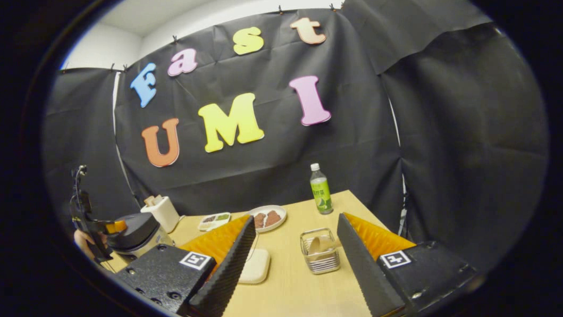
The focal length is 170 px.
Along the optical axis, the surface at 169,164 is offset behind the chopstick holder at 320,253 by 23 inches.
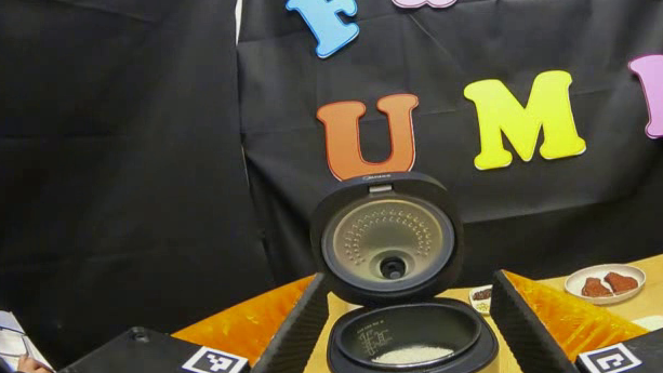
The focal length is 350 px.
Along the optical axis, the surface at 511,119 is offset behind the surface at 326,216 by 16 inches.
